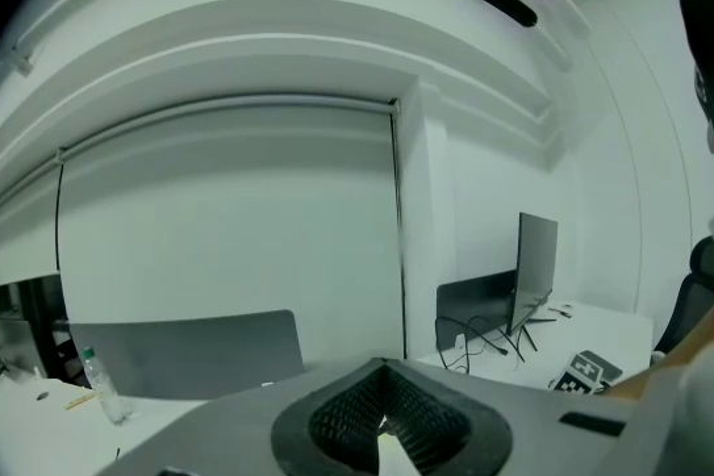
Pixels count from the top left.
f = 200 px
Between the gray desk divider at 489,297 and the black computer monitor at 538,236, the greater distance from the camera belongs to the gray desk divider.
